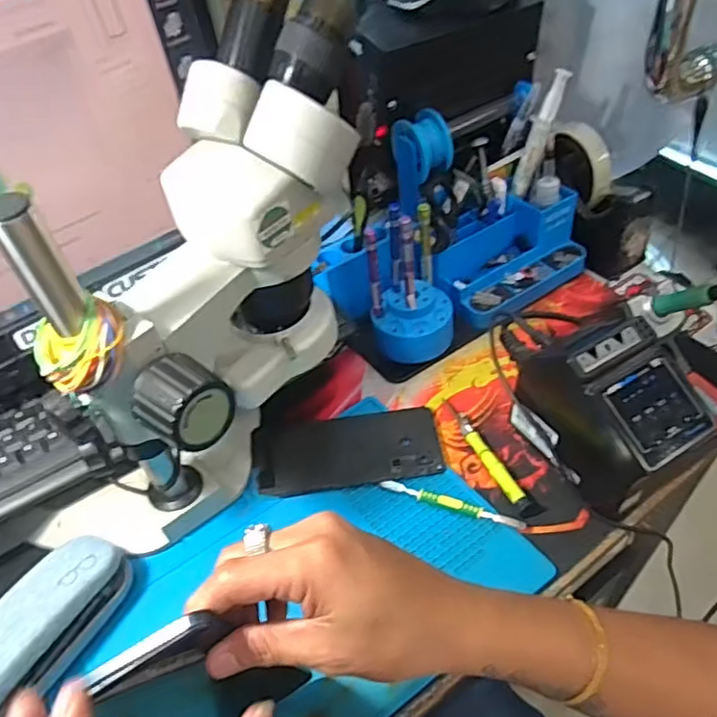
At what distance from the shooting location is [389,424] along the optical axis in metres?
0.54

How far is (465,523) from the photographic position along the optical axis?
1.535 ft

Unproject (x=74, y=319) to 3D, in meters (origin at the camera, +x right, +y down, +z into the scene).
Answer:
(-0.158, -0.017, 0.361)

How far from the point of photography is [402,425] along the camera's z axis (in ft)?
1.77

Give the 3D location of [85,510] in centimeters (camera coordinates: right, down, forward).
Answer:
(-21.5, 12.4, 48.2)

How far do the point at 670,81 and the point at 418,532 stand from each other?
450 millimetres

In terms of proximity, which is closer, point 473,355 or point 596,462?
point 596,462

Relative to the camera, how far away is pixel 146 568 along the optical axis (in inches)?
18.25

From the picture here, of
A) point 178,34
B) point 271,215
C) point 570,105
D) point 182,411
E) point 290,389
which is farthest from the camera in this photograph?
point 570,105

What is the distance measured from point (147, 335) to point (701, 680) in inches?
14.40

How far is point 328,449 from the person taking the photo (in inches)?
20.79

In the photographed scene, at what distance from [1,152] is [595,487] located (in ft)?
1.54

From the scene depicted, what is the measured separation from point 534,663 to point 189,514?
29.8 centimetres

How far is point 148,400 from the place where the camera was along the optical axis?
0.37 metres

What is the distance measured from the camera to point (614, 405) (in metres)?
0.42

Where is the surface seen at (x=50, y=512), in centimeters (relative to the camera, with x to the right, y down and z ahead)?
(-25.0, 13.0, 49.9)

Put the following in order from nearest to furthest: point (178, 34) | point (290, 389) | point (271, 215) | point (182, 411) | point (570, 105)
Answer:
point (182, 411) → point (271, 215) → point (178, 34) → point (290, 389) → point (570, 105)

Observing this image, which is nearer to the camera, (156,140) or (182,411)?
(182,411)

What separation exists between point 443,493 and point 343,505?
8.2 cm

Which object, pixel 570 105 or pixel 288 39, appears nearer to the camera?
pixel 288 39

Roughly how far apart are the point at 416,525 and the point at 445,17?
436 millimetres

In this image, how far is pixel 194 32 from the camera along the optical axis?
461 millimetres

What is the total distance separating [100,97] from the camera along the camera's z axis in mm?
449
